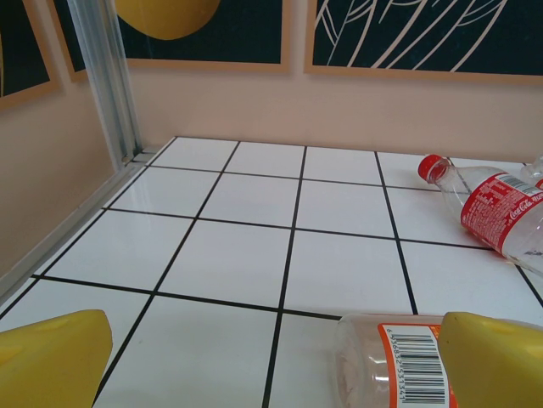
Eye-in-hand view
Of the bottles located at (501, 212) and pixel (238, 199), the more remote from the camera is pixel (238, 199).
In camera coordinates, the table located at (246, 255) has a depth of 297 millimetres.
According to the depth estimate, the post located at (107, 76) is 454 millimetres from the camera.
